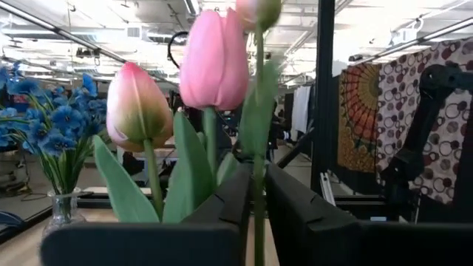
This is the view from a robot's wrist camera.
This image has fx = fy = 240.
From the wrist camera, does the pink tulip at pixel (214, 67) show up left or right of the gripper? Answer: Left
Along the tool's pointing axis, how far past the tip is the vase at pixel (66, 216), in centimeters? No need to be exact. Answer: About 22 cm
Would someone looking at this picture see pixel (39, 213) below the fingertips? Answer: Yes
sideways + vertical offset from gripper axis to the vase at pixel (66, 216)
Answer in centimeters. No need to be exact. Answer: Left by 29 cm; down by 20 cm
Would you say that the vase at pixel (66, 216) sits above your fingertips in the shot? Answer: No
